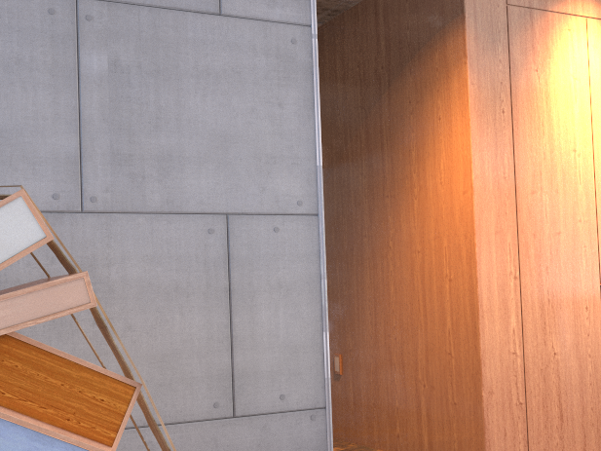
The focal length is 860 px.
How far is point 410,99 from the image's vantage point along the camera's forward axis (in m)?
4.56

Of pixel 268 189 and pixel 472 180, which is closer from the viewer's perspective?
pixel 268 189

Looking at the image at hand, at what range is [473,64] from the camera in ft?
13.7

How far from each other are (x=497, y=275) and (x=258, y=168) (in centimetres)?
160

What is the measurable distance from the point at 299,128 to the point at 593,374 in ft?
7.31

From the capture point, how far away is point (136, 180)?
2831mm

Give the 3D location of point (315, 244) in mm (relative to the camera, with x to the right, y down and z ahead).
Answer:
(52, 68, 3122)

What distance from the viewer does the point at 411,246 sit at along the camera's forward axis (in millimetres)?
4539

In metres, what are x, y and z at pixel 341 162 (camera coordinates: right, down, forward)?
(0.24, -0.38, 5.18)

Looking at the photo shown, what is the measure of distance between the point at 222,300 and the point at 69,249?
0.54 m

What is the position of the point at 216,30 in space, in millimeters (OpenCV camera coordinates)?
(-292, -675, 3016)

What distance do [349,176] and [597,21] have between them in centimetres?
157

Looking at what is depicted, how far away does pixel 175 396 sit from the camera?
2823mm

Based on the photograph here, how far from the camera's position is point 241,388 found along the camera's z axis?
2935mm

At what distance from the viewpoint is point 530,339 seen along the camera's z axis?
13.8 feet

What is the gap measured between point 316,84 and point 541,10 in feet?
5.87

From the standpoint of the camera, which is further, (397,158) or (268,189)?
(397,158)

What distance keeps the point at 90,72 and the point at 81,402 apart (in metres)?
1.21

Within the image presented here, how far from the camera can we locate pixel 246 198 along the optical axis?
3.01 m

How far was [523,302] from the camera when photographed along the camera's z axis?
13.8ft

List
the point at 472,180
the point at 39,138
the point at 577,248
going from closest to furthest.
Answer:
the point at 39,138 → the point at 472,180 → the point at 577,248

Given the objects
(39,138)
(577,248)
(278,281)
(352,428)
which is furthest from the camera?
(352,428)

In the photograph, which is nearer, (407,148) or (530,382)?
(530,382)
